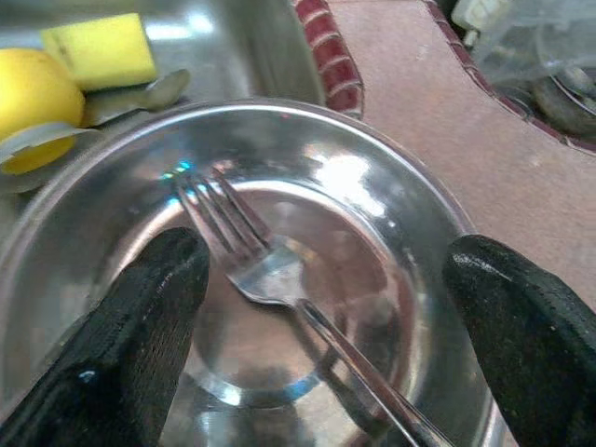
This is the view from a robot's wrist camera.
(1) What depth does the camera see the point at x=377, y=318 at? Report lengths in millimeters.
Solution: 147 millimeters
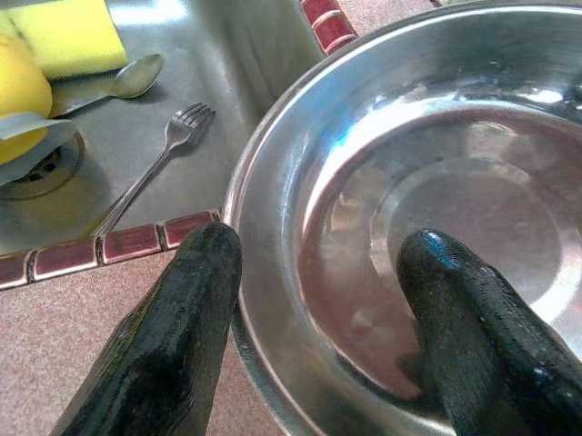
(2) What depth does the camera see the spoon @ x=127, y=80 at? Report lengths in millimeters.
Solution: 335 millimeters
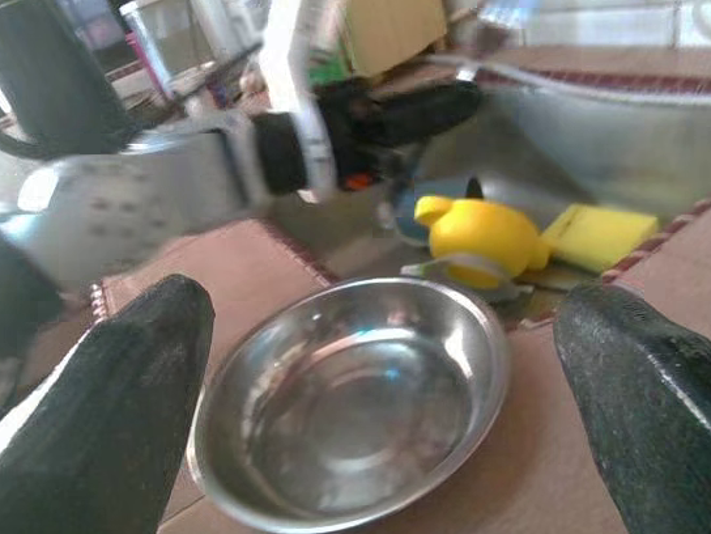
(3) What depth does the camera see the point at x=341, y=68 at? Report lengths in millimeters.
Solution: 646 millimeters
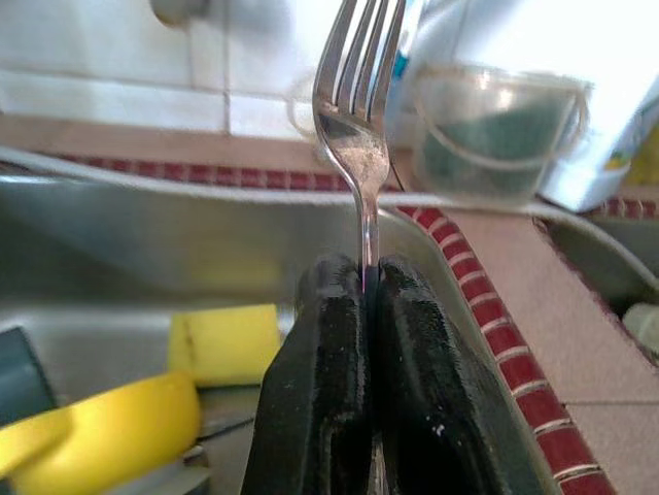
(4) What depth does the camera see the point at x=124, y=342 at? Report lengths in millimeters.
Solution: 354 millimeters
